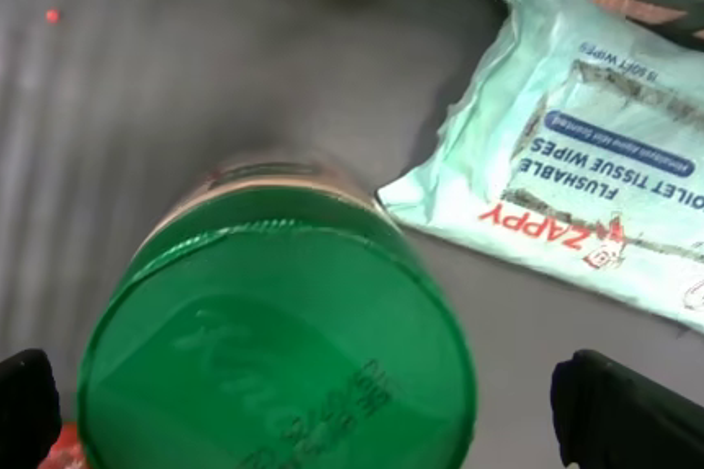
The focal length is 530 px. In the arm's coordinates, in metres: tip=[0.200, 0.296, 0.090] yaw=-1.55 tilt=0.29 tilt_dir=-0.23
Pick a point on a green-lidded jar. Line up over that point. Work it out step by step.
Green-lidded jar: pixel (276, 334)
Going straight down, the gripper lands at: (308, 378)
Gap right in the picture ≈ -0.006 m
Gap up in the picture ≈ 0.018 m
Picture right, in the arm's axes = (cos(yaw), sin(yaw)) = (cos(-1.55), sin(-1.55)) = (0.021, -1.000)
Picture up, in the arm's axes = (-sin(yaw), cos(yaw)) = (1.000, 0.021)
Move = gap right · picture right + gap up · picture up = -0.006 · (0.021, -1.000) + 0.018 · (1.000, 0.021) = (0.018, 0.006) m
Target = tip + move = (0.200, 0.296) + (0.018, 0.006) = (0.218, 0.302) m
Length of the move = √(0.018² + 0.006²) = 0.019 m
Already lined up (within 0.02 m)? 0.019 < 0.02, so yes
